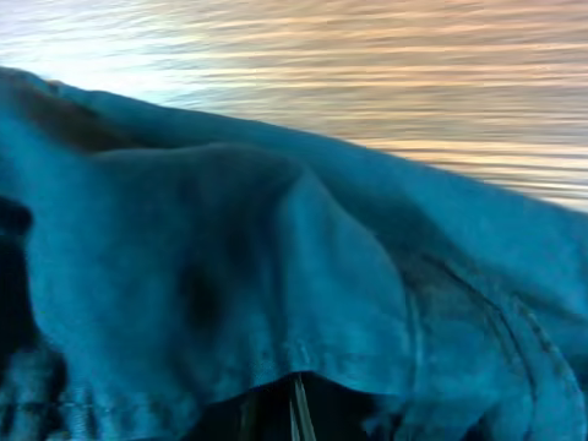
Operator: Depth of the surface at 584,392 from the viewer? No need to be exact.
Robot: The camera is 91 millimetres from the surface at 584,392.
Operator: Depth of the surface at 560,396 from the viewer? No need to be exact.
Robot: The camera is 91 millimetres from the surface at 560,396.
Operator: Depth of the surface at 507,241 from the viewer? No need to be exact.
Robot: The camera is 96 millimetres from the surface at 507,241.
